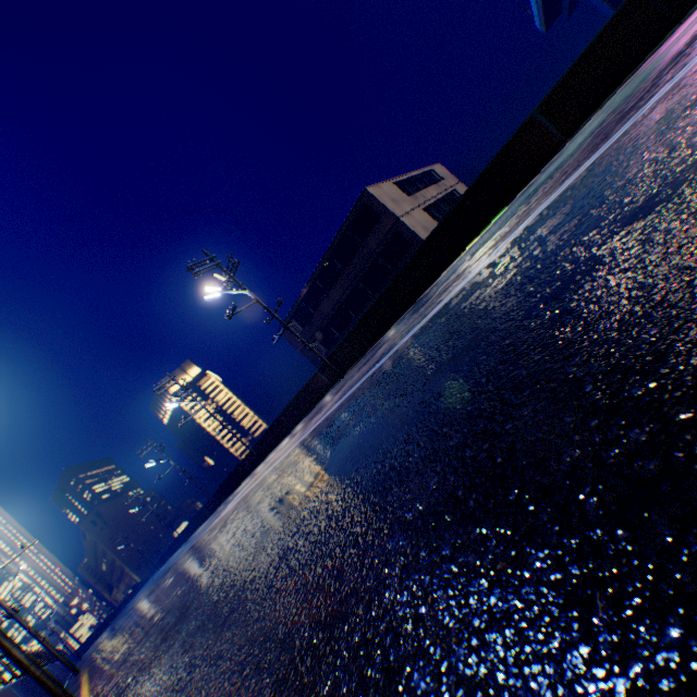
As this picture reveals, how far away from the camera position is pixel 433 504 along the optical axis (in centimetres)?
123

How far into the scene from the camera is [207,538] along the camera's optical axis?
1111 cm

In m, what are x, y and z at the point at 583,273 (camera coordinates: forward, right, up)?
(1.68, 1.13, 0.36)

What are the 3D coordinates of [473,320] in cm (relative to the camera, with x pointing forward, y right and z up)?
(290, 104, 23)

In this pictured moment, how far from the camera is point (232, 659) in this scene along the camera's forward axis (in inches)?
67.3

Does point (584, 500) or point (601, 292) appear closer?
point (584, 500)

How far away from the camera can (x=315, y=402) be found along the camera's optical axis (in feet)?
67.2

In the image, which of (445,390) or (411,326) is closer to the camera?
(445,390)

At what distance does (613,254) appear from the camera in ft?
5.11

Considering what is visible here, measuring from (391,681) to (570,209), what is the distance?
3.47 meters

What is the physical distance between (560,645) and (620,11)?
513 inches

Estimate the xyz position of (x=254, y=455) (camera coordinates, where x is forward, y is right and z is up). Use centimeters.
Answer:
(2694, -728, -829)

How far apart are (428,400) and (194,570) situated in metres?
7.01

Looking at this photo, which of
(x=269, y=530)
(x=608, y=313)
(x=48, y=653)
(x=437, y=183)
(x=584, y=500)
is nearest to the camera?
(x=584, y=500)

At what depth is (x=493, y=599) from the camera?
0.74 m

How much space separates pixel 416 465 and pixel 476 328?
1.38 m

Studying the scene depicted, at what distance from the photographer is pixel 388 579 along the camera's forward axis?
112cm

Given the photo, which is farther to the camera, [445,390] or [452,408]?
[445,390]

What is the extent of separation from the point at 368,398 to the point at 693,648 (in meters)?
4.19

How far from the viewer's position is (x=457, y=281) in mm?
6340

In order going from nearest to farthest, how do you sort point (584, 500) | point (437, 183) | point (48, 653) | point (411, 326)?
point (584, 500), point (411, 326), point (48, 653), point (437, 183)

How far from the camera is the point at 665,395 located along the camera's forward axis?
2.51ft

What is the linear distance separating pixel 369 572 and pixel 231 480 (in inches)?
1318
